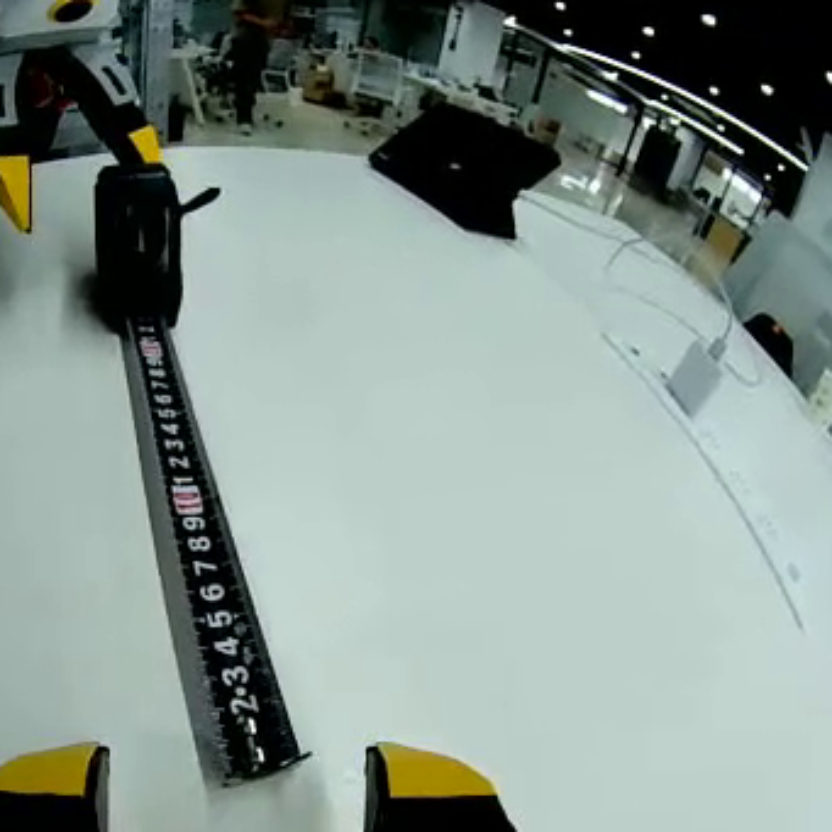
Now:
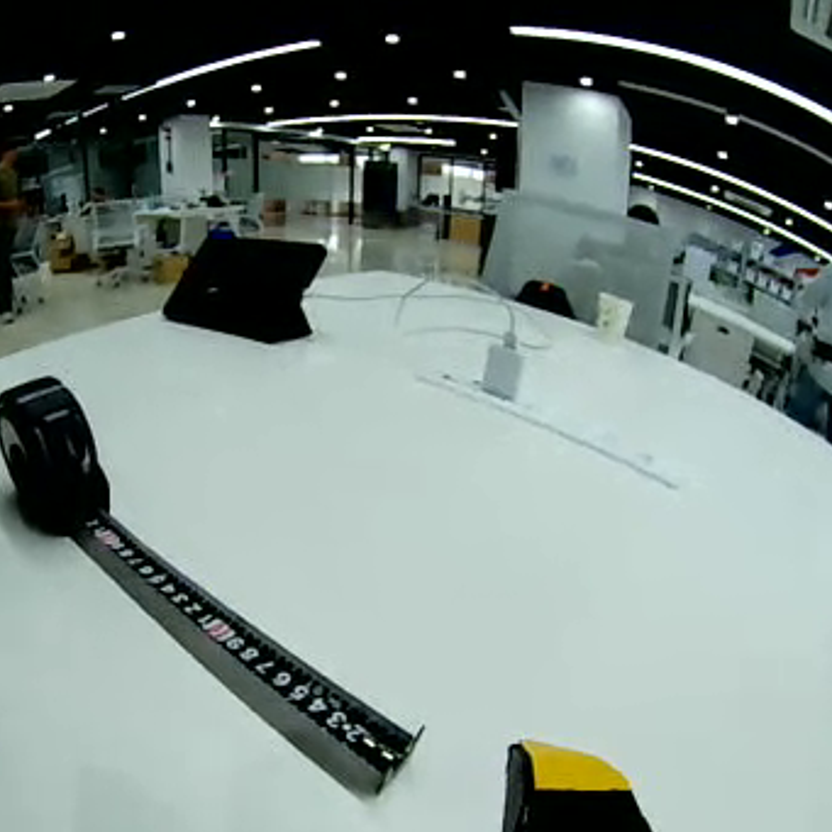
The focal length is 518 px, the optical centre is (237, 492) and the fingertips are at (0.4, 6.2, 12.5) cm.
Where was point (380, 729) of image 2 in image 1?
[271, 720]
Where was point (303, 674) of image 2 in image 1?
[238, 599]
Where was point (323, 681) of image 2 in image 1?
[252, 621]
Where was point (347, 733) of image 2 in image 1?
[235, 699]
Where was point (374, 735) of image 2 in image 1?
[261, 721]
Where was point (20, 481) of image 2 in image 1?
[99, 260]
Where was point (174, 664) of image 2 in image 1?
[126, 515]
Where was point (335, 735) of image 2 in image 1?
[217, 696]
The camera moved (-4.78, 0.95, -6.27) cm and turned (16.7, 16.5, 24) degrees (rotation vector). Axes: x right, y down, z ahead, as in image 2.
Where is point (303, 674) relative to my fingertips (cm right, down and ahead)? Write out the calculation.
In image 1: (238, 599)
Lens distortion: small
Without the rotation = (238, 599) rotated by (-16.7, -16.5, -24) degrees = (165, 796)
Shift in x = 165 - 303 = -138 px
Pixels from centre = 165 - 237 = -72 px
Depth = (focal length × move right - pixels from centre × move ahead) / shift = (518 × (-4.78) - (-72) × (-6.27)) / (-138) = (-2476.04 - 451.44) / (-138) = -2927.48 / (-138) = 21.2 cm
Right of the camera ≈ 2.8 cm
Down from the camera ≈ 7.8 cm
From the fingertips = (right, down, depth) - fingertips = (2.8, 7.8, 21.2) - (0.4, 6.2, 12.5) = (2.4, 1.6, 8.7) cm
Would the fingertips close on that exact spot? no
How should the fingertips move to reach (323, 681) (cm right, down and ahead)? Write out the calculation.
In image 1: (252, 621)
Lens distortion: small
Without the rotation = (252, 621) rotated by (-16.7, -16.5, -24) degrees = (190, 813)
Shift in x = 190 - 323 = -133 px
Pixels from centre = 190 - 237 = -47 px
Depth = (focal length × move right - pixels from centre × move ahead) / shift = (518 × (-4.78) - (-47) × (-6.27)) / (-133) = (-2476.04 - 294.69) / (-133) = -2770.73 / (-133) = 20.8 cm
Right of the camera ≈ 3.7 cm
Down from the camera ≈ 8.1 cm
From the fingertips = (right, down, depth) - fingertips = (3.7, 8.1, 20.8) - (0.4, 6.2, 12.5) = (3.3, 1.9, 8.3) cm
Would the fingertips close on that exact spot? no
